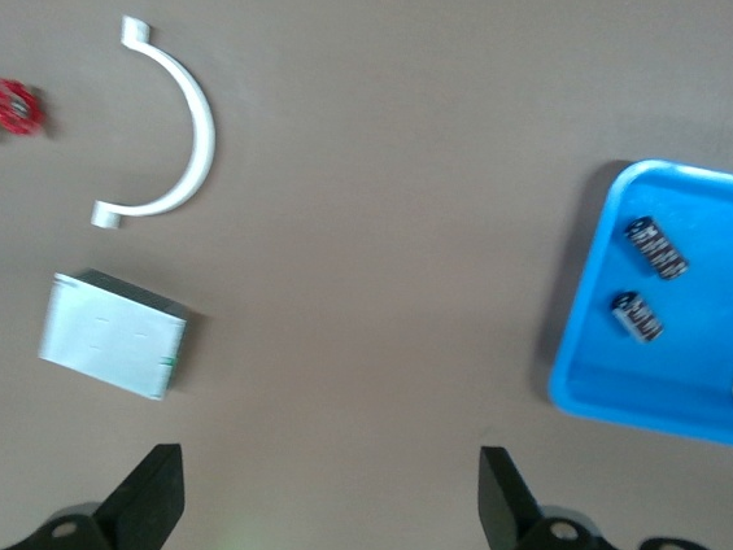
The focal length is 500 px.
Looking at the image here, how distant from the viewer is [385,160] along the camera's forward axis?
0.494 m

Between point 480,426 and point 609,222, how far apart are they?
0.256 metres

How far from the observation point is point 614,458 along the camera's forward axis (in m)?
0.565

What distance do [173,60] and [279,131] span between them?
0.115 metres

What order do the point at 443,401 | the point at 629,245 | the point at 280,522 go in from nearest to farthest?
the point at 629,245 → the point at 443,401 → the point at 280,522

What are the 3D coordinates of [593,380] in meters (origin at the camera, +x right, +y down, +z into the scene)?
(0.244, 0.114, 0.538)

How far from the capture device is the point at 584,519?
58.4 centimetres

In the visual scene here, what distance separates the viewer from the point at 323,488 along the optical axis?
58.4 centimetres

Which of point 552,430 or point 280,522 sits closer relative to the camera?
point 552,430

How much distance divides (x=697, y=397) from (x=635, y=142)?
0.933ft

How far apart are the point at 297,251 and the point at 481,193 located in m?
0.194

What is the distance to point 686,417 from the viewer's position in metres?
0.528

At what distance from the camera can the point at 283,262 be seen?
0.521 metres

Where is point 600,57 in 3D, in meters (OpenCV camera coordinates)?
(0.216, -0.201, 0.467)

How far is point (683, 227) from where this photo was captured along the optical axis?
0.499 meters

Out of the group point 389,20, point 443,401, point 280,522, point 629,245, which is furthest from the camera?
point 280,522

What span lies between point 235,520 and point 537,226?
48.7cm

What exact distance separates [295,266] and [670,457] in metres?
0.471

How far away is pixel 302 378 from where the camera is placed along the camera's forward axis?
551 millimetres

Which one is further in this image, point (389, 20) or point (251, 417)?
point (251, 417)

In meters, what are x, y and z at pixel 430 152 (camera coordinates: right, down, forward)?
(0.062, -0.119, 0.491)

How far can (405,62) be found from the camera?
0.472 m

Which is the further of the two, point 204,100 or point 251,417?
point 251,417
